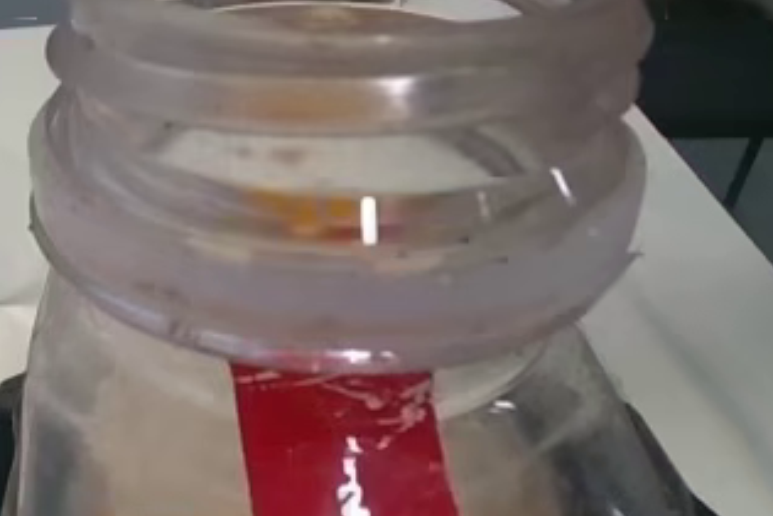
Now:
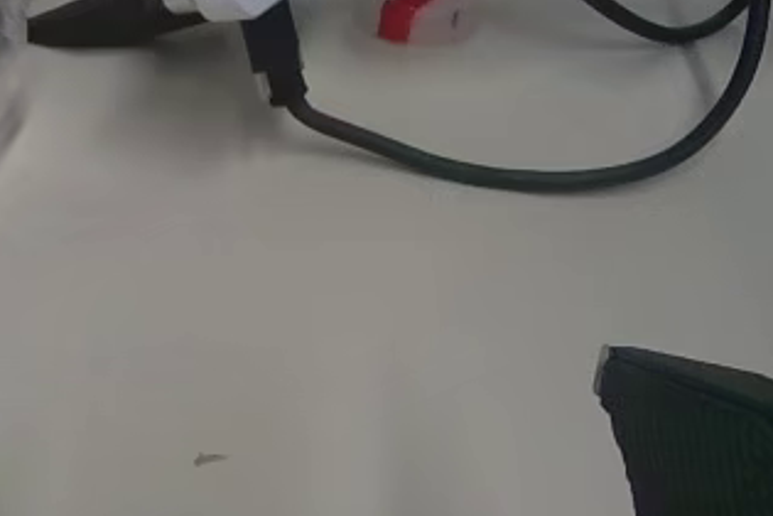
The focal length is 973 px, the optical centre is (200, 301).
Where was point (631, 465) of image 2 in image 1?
on the gripper
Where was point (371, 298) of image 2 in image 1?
out of view
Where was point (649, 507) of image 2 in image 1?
on the gripper
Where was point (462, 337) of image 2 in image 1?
out of view
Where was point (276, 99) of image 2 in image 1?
hidden
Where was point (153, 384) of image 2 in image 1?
out of view
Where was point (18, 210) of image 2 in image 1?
out of view
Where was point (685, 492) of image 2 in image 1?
on the gripper
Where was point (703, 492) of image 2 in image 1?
on the gripper
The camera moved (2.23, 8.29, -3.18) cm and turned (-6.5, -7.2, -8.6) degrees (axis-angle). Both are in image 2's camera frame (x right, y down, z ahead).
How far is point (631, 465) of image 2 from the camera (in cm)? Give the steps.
Match in image 1: it moves with the camera, so can't triangulate
Depth by eye ≈ 9.8 cm
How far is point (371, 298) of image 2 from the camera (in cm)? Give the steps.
Match in image 1: out of view, so can't triangulate
Depth by eye ≈ 23.3 cm
